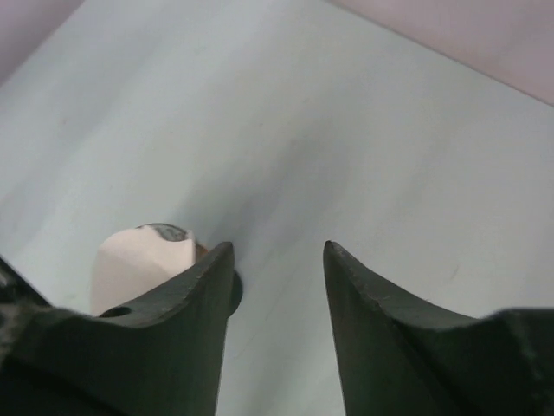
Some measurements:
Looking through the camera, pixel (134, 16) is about 65 centimeters away.
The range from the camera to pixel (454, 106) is 54 centimeters.
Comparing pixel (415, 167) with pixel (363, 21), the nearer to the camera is pixel (415, 167).
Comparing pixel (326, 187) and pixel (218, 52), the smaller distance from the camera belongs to pixel (326, 187).
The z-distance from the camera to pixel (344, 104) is 56 centimeters.
